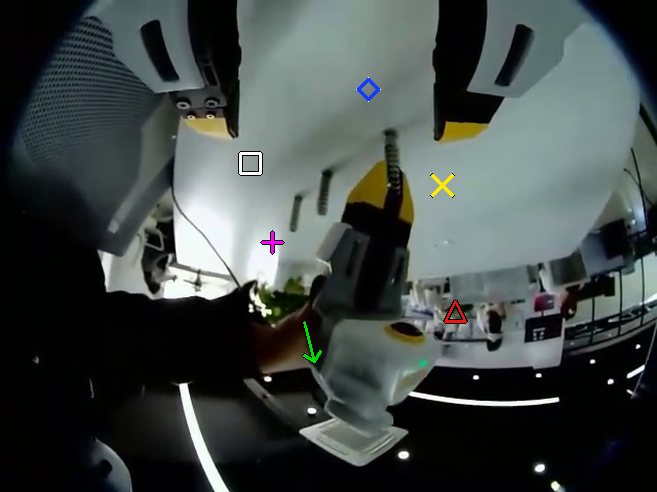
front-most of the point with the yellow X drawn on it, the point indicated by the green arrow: The point indicated by the green arrow.
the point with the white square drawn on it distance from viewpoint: 10.3 inches.
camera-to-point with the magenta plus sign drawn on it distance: 24.8 inches.
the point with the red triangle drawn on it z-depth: 99.3 inches.
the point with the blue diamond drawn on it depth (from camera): 5.8 inches.
